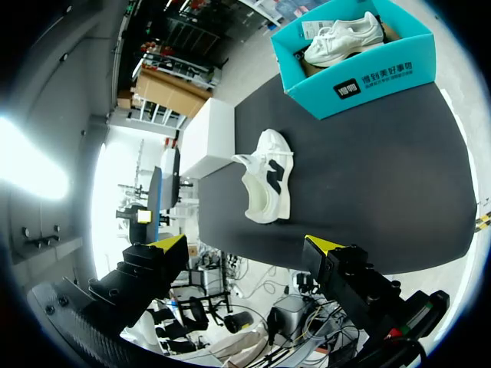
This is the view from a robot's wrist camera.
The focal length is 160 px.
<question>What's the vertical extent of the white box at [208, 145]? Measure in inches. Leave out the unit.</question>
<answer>5.8</answer>
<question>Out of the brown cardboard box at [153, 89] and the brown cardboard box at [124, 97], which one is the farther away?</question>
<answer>brown cardboard box at [124, 97]</answer>
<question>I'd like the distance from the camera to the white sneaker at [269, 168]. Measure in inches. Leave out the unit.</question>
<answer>17.4</answer>
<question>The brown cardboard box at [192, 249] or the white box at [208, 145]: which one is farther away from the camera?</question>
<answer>brown cardboard box</answer>
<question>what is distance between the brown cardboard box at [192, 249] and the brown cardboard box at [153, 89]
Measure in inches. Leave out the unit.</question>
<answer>133.8</answer>
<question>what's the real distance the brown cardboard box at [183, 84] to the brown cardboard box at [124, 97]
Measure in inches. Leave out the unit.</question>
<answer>88.4</answer>
